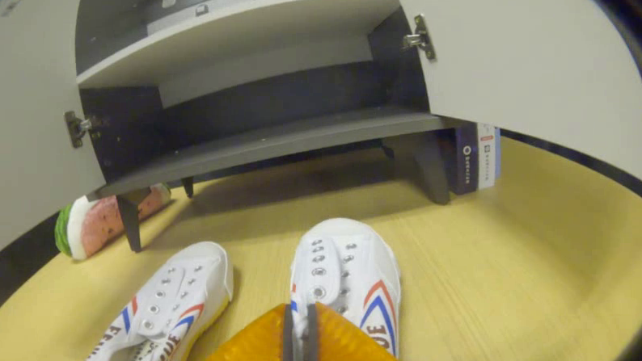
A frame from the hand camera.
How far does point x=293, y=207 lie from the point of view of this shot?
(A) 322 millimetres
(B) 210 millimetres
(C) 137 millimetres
(A)
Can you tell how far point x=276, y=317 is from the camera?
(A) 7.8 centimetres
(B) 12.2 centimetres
(B)
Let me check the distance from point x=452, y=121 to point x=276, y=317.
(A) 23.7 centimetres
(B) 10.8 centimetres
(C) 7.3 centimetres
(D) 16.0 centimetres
(A)
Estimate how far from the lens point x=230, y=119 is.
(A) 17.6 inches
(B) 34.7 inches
(A)
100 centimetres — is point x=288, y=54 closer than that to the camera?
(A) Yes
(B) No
(A)
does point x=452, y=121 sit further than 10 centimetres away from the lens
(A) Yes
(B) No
(A)
